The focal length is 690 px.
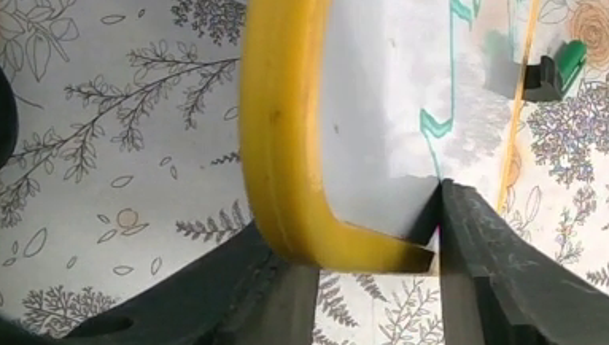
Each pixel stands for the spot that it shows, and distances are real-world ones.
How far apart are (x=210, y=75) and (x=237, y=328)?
22.1 cm

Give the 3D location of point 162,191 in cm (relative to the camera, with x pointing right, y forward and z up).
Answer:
(-5.4, 27.8, -0.7)

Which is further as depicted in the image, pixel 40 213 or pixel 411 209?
pixel 40 213

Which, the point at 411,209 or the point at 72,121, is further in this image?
the point at 72,121

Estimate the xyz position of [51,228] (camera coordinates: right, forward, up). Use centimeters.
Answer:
(-9.0, 26.2, -1.9)

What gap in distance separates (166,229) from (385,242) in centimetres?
18.1

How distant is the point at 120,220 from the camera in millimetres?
271

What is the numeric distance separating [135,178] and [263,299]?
198mm

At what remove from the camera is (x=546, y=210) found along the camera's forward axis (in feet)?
1.186

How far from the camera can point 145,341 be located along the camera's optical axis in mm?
70

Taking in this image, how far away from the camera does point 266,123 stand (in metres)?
0.072

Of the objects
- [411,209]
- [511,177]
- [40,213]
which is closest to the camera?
[411,209]

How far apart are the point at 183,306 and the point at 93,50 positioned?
0.205m

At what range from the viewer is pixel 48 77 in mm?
261

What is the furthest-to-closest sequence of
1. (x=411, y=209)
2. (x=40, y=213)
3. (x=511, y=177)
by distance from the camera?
(x=511, y=177) → (x=40, y=213) → (x=411, y=209)

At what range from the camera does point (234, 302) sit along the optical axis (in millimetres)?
85

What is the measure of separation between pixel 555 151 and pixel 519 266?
293 millimetres

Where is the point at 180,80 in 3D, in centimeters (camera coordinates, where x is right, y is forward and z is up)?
(-4.9, 28.1, 3.8)

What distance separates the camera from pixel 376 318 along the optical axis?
1.038 ft

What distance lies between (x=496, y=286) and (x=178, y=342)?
0.041 m

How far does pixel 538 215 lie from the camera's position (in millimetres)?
358

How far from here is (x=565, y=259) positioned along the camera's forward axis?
36.7 centimetres
